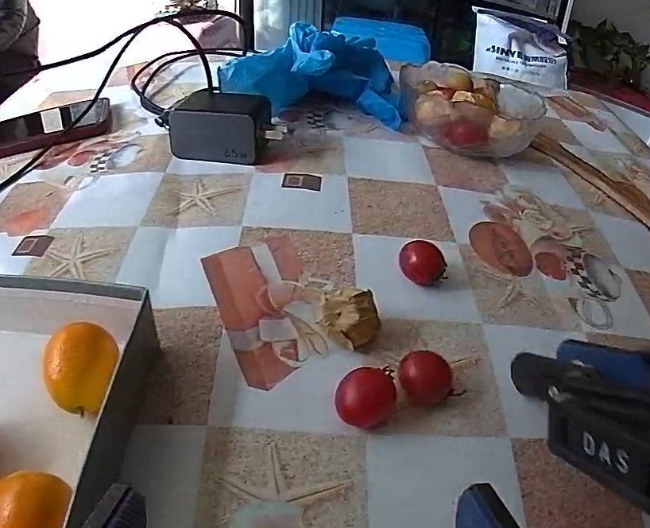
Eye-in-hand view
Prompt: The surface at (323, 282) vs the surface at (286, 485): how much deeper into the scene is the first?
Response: About 86 millimetres

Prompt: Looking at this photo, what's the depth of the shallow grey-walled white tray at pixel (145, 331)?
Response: About 193 millimetres

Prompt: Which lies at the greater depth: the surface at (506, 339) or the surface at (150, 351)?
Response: The surface at (506, 339)

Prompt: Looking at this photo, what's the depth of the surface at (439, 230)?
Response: About 298 millimetres

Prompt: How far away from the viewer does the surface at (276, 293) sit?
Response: About 246 millimetres

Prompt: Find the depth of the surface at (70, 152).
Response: About 363 millimetres

